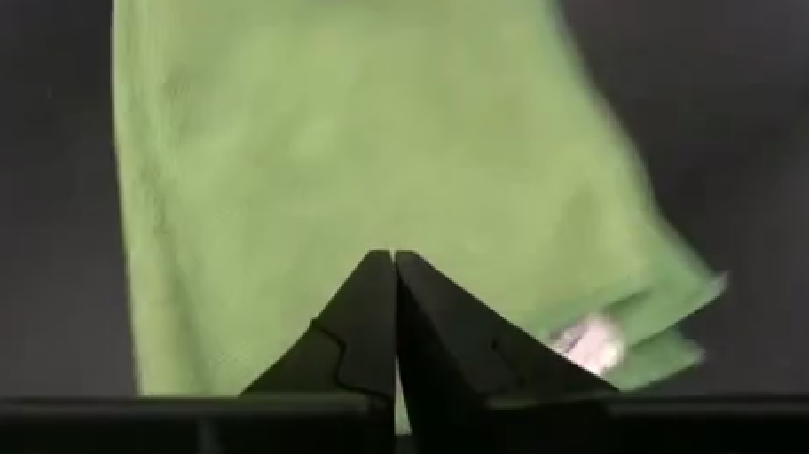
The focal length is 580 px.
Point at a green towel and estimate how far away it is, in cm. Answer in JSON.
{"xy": [362, 112], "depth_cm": 19.6}
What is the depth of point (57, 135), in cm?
18.8
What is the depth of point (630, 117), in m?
0.215
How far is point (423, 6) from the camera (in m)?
0.215
